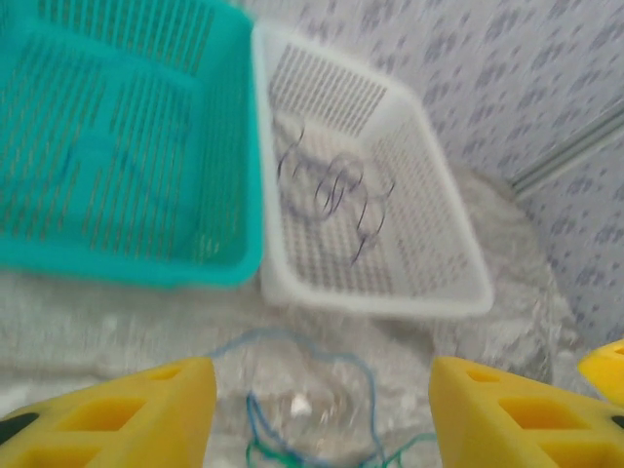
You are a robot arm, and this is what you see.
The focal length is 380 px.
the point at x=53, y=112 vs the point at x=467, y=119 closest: the point at x=53, y=112
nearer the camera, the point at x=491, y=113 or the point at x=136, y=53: the point at x=136, y=53
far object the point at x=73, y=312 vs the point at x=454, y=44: the point at x=454, y=44
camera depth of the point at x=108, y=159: 0.370 m
